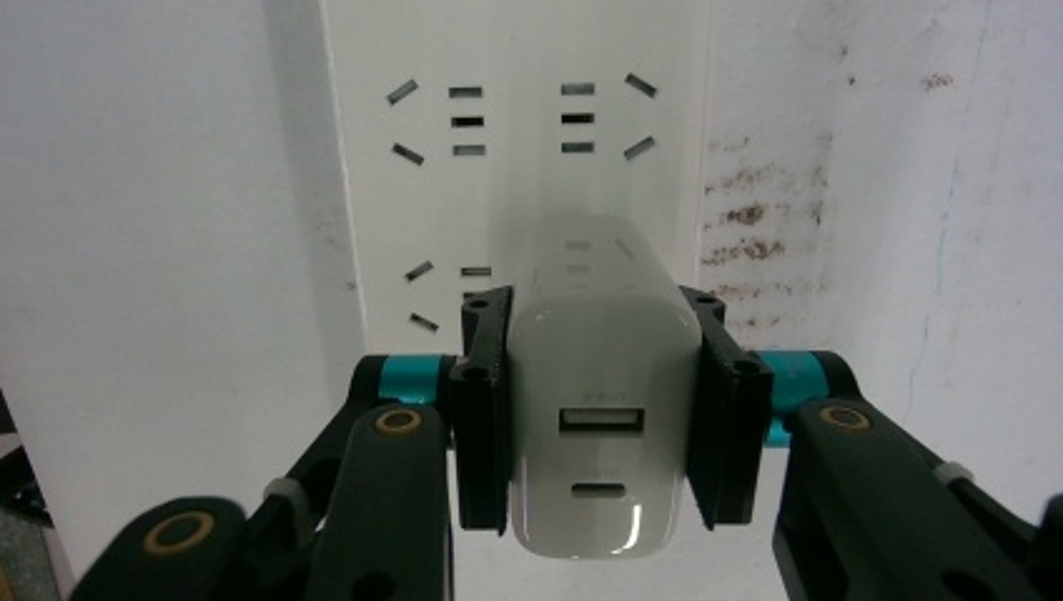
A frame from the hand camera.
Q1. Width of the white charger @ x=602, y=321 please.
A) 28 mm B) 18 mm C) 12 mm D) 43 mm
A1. A) 28 mm

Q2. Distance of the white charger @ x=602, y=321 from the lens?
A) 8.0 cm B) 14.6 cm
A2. A) 8.0 cm

